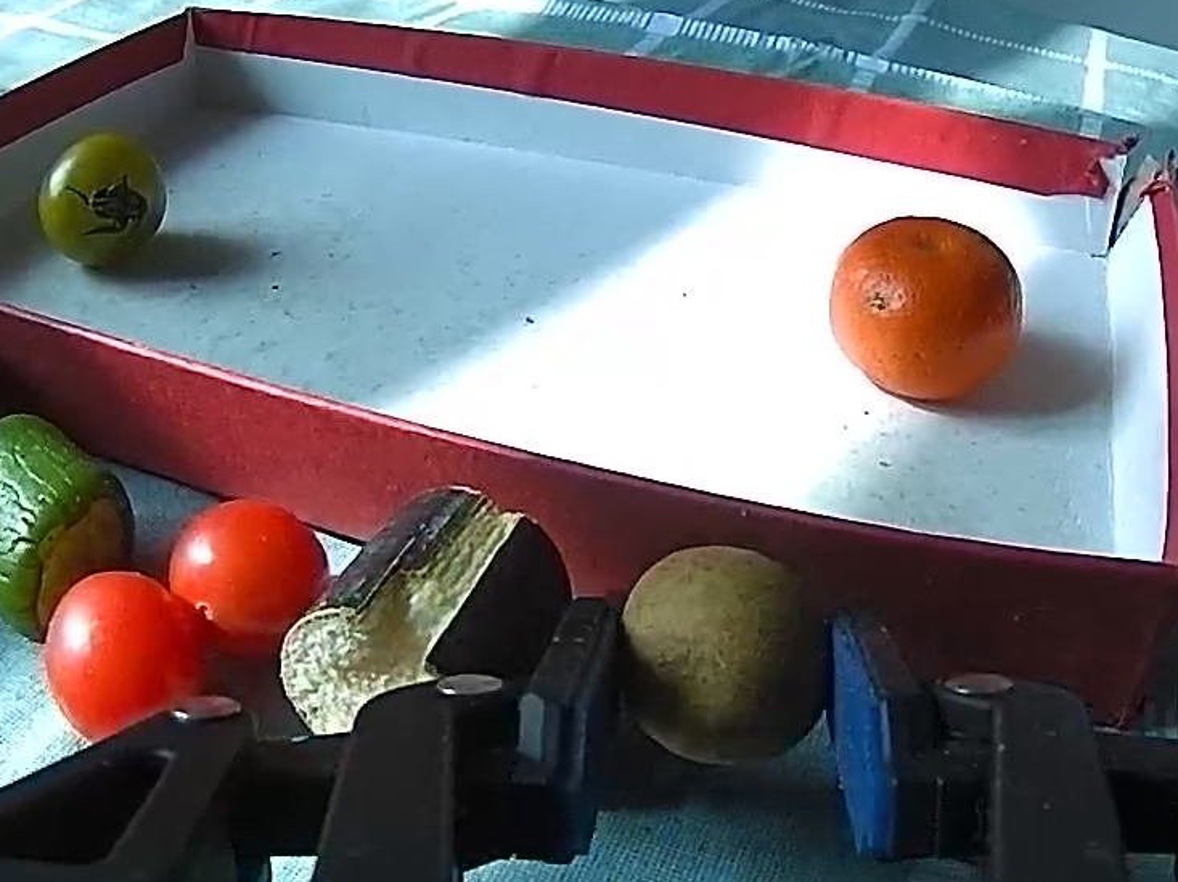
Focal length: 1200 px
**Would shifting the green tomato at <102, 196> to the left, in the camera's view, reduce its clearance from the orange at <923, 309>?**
no

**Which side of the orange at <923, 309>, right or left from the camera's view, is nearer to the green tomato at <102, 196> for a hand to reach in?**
left

